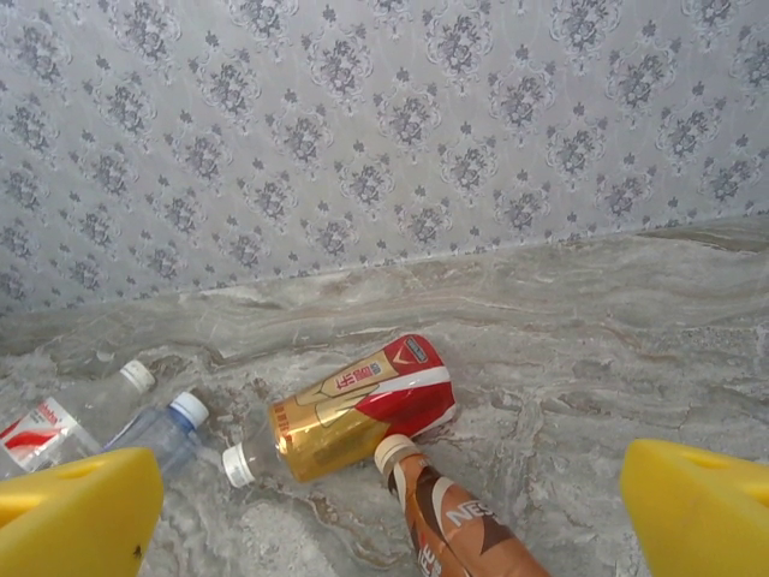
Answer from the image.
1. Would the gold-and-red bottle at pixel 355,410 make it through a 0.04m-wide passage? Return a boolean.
false
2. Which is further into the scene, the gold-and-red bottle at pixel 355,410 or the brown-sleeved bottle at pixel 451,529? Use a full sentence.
Comparing how far the gold-and-red bottle at pixel 355,410 and the brown-sleeved bottle at pixel 451,529 are from the camera, the farther is the gold-and-red bottle.
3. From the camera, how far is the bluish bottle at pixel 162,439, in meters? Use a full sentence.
From where the picture was taken, the bluish bottle at pixel 162,439 is about 0.39m away.
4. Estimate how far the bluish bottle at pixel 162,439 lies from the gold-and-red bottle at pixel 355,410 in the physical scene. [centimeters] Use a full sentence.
The real-world distance between the gold-and-red bottle at pixel 355,410 and the bluish bottle at pixel 162,439 is approximately 17cm.
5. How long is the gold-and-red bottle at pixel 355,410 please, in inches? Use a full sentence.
Taking its longest dimension, the gold-and-red bottle at pixel 355,410 measures about 7in.
